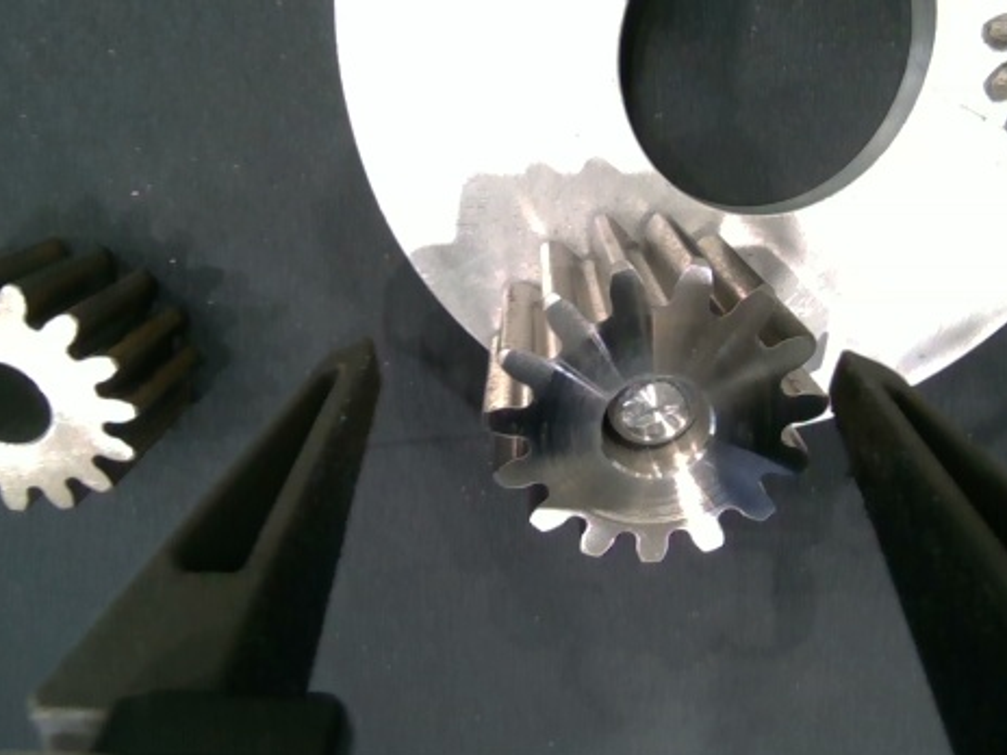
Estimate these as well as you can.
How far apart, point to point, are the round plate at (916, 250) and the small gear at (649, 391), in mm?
63 mm.
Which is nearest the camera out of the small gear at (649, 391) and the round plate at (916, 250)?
The small gear.
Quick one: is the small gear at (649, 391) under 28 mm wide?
No.
